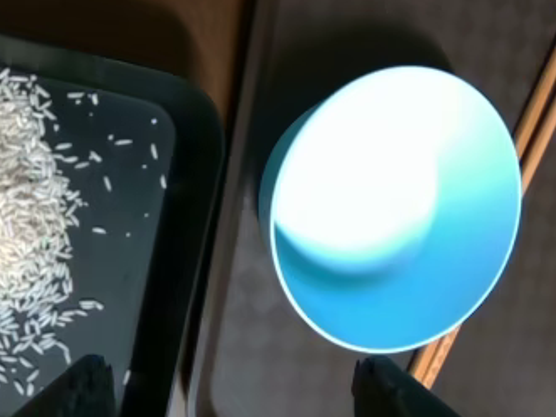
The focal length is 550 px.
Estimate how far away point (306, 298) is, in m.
0.24
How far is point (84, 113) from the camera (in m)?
0.22
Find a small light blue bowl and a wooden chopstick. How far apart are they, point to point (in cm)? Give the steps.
Small light blue bowl: at (388, 205), depth: about 26.8 cm
Wooden chopstick: at (531, 145), depth: about 29.6 cm
Offset across the image: about 9.2 cm
Depth offset = 29.6 - 26.8 = 2.8 cm
Straight-line distance = sqrt(offset across the image^2 + depth offset^2) = sqrt(9.2^2 + 2.8^2) = 9.6 cm
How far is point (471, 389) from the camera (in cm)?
31.0
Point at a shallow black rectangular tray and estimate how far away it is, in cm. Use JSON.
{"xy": [138, 266], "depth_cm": 24.1}
